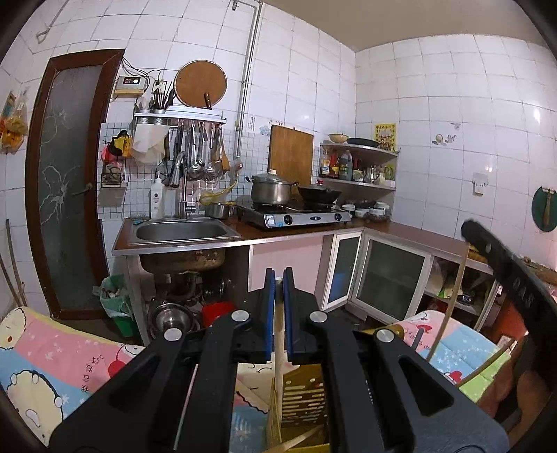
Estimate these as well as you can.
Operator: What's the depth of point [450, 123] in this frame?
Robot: 127.0cm.
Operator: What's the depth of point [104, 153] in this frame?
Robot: 92.8cm.
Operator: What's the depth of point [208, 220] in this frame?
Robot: 126.8cm.
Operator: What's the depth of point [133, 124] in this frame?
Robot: 96.8cm.
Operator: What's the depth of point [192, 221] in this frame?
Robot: 119.4cm.
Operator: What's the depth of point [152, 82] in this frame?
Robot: 98.1cm.
